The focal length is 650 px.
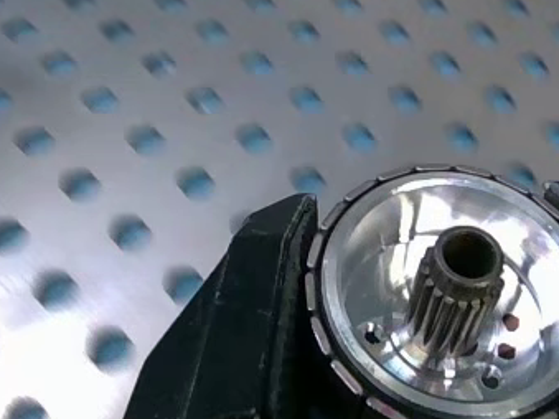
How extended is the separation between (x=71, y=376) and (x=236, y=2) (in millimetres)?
97

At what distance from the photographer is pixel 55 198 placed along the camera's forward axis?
0.132 m

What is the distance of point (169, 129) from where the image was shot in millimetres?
141

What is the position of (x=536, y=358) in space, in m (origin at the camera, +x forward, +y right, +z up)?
(0.075, 0.030, -0.018)

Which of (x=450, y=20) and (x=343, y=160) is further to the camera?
(x=450, y=20)

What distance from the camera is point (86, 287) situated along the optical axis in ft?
0.400

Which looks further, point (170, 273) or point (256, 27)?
point (256, 27)

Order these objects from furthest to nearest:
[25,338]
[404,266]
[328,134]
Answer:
[328,134] > [25,338] > [404,266]

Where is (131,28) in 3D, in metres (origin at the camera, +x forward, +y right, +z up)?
(0.158, -0.036, 0.044)

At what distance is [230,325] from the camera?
2.78 inches

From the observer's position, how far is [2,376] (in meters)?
0.114

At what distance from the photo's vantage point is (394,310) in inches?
3.18

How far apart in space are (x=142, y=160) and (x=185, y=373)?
77 millimetres

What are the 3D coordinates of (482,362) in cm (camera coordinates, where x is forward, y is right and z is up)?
(7.6, 2.4, -1.8)

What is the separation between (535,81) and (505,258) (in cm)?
8.3

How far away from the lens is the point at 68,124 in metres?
0.142

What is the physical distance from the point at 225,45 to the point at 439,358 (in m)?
0.103

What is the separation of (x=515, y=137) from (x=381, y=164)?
32mm

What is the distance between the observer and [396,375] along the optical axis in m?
0.076

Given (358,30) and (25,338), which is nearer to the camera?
(25,338)

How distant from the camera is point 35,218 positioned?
0.130 meters

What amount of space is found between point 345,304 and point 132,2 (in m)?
0.114

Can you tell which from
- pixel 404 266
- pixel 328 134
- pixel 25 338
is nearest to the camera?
pixel 404 266
